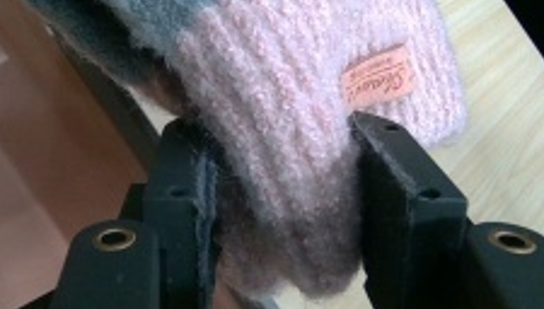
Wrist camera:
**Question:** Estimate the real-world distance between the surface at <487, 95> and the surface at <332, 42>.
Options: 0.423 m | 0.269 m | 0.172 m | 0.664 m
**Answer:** 0.423 m

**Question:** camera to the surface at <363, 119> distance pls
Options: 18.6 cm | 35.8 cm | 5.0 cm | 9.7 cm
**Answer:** 9.7 cm

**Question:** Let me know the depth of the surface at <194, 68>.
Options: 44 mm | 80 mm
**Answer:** 80 mm

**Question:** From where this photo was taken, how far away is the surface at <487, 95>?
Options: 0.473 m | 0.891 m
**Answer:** 0.473 m

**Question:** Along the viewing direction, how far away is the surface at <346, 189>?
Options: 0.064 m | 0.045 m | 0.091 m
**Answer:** 0.091 m

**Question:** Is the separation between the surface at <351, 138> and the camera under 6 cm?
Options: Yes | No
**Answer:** No

